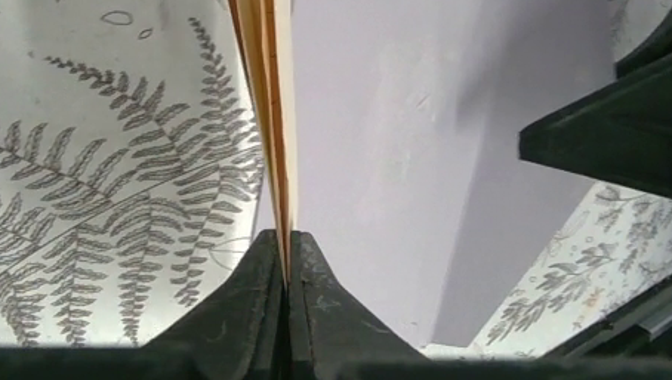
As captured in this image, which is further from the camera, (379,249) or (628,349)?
(628,349)

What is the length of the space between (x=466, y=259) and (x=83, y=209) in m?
0.186

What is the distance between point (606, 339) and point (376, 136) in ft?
0.910

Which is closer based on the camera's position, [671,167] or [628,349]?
[671,167]

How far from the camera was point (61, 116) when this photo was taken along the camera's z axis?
0.176 metres

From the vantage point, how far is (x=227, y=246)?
8.88 inches

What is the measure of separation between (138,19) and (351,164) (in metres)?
0.100

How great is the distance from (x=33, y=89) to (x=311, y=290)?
0.111 metres

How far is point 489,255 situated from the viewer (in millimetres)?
320

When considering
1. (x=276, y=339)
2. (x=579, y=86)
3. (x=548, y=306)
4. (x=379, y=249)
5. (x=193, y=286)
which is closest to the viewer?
(x=276, y=339)

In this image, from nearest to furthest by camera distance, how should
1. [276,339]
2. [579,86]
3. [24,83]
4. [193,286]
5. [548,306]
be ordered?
[276,339], [24,83], [193,286], [579,86], [548,306]

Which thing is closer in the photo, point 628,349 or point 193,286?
point 193,286

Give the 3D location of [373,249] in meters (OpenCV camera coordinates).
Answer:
(0.015, 0.025, 0.270)

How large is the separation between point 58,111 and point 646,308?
414 millimetres

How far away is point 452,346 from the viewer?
0.330 metres

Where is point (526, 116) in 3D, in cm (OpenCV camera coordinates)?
(8.7, -3.4, 29.9)

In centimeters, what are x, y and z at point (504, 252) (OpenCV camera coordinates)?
(8.4, 3.1, 32.7)

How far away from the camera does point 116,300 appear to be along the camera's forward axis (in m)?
0.207

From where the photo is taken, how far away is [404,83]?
0.248 m

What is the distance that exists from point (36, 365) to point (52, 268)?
0.173 metres

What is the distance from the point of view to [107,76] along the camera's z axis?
0.588ft

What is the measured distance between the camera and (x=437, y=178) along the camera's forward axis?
0.911 feet

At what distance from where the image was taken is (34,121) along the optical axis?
0.563 ft
